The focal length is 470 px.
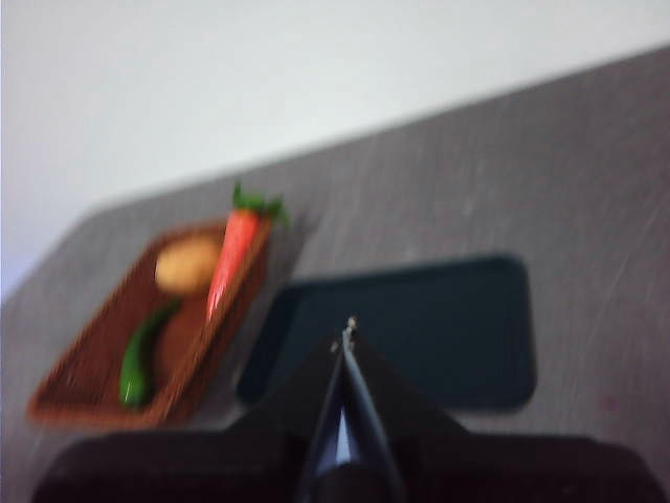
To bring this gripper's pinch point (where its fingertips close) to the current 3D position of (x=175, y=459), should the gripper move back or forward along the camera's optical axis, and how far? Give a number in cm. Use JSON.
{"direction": "back", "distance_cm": 8.0}

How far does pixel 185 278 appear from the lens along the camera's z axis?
1.806ft

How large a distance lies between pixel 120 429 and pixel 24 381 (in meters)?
0.320

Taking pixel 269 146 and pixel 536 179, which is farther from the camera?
pixel 269 146

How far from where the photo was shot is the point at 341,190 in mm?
663

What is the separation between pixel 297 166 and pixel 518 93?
34.9cm

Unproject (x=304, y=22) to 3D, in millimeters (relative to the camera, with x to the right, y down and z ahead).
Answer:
(-55, -322, 670)

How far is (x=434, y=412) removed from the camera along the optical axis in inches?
3.40

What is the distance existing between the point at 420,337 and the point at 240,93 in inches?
20.96

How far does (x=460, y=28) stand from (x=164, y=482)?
27.20 inches

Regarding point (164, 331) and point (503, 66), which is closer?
point (164, 331)

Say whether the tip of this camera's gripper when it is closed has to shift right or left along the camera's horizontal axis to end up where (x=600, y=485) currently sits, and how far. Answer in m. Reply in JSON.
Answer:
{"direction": "right", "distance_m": 0.029}

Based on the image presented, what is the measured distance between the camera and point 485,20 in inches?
24.60

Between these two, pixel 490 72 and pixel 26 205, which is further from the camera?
pixel 26 205

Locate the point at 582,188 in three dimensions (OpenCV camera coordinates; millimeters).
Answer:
(239, -62, 474)

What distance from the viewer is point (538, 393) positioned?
13.47 inches

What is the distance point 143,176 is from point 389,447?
3.083 ft

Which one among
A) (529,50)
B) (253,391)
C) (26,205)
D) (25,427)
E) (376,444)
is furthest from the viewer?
(26,205)

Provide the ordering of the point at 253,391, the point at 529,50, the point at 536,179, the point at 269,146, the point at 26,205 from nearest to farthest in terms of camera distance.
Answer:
the point at 253,391 < the point at 536,179 < the point at 529,50 < the point at 269,146 < the point at 26,205

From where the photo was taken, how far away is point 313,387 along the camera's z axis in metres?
0.094

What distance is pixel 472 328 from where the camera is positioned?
401 millimetres

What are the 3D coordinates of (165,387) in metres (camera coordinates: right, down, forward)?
(-0.182, 0.141, 0.487)

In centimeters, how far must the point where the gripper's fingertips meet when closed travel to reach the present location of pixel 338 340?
1.0

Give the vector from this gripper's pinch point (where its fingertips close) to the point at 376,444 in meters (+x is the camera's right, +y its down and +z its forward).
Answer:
(0.006, 0.009, -0.050)

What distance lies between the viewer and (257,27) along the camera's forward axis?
2.254 feet

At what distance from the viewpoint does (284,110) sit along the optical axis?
2.513 feet

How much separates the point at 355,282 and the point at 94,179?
26.79 inches
